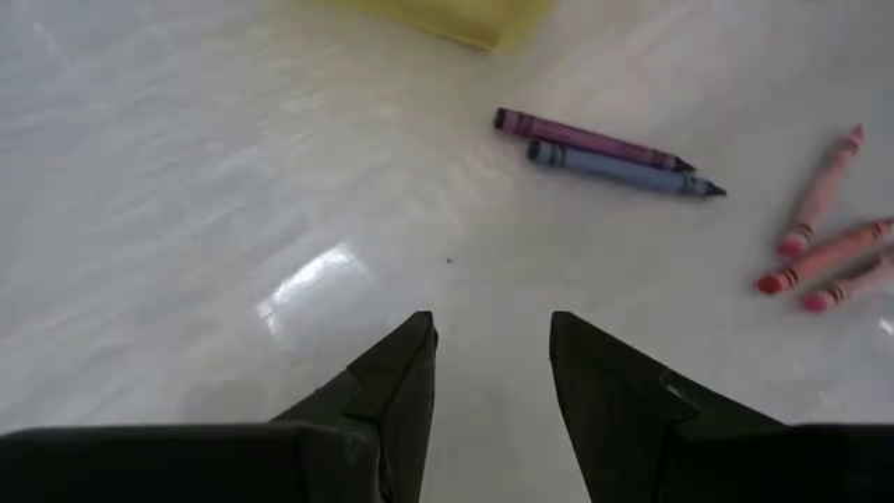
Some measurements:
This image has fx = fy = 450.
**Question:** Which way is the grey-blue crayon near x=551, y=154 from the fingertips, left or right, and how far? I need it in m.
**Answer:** Right: 0.029 metres

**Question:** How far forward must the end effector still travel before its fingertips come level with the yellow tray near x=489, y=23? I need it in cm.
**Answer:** Approx. 10.3 centimetres

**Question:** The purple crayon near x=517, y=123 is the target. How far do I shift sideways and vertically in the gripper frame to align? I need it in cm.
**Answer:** Right: 1.6 centimetres and up: 4.3 centimetres

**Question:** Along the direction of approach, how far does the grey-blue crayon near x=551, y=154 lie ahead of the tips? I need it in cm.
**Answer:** Approx. 8.6 centimetres

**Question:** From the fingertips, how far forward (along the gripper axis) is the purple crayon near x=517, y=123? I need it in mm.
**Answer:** Approx. 91 millimetres

